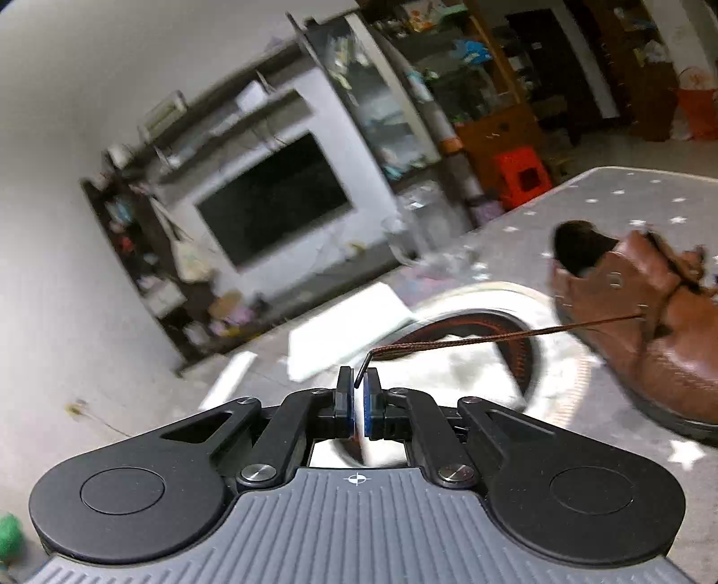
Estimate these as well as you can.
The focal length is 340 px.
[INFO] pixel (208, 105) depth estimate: 1.9 m
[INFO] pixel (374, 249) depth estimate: 2.4 m
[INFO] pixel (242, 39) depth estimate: 1.7 m
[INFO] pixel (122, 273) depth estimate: 2.1 m
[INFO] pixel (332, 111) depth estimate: 2.1 m
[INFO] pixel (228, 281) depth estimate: 2.5 m
